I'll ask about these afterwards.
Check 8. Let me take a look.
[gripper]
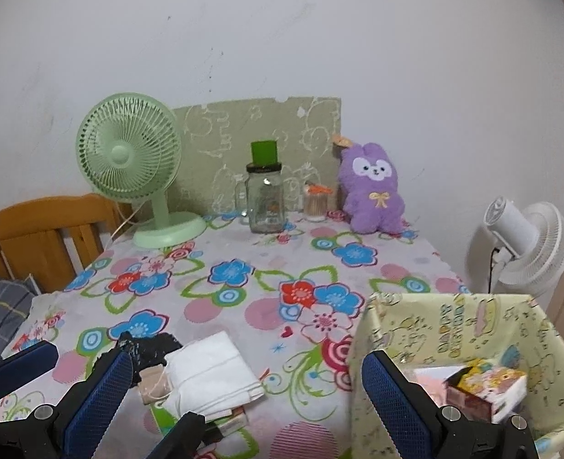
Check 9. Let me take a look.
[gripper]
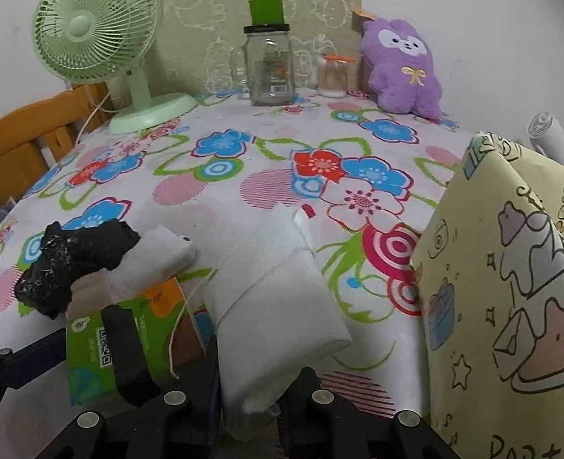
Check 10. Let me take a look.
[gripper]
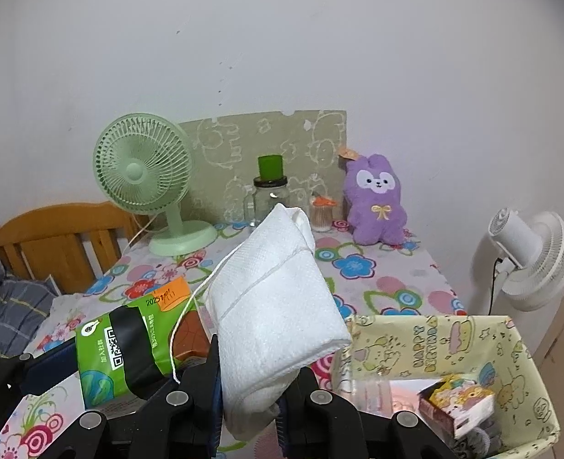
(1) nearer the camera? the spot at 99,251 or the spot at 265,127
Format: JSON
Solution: {"answer": "spot at 265,127"}
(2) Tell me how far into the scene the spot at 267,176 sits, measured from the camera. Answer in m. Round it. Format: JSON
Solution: {"answer_m": 0.58}
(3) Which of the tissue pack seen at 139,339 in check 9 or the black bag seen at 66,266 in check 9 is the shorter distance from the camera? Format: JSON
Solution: {"answer": "tissue pack"}
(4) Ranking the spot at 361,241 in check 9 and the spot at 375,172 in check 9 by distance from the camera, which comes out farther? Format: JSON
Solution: {"answer": "spot at 375,172 in check 9"}
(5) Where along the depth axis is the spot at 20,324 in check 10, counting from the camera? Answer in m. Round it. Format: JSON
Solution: {"answer_m": 0.59}
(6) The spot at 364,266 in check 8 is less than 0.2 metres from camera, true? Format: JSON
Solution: {"answer": false}
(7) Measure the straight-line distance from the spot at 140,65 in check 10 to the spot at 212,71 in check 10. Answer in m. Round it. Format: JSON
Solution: {"answer_m": 0.21}
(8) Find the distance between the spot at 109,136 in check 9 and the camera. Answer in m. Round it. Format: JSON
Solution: {"answer_m": 0.42}
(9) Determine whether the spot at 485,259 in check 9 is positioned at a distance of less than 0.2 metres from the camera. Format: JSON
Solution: {"answer": true}
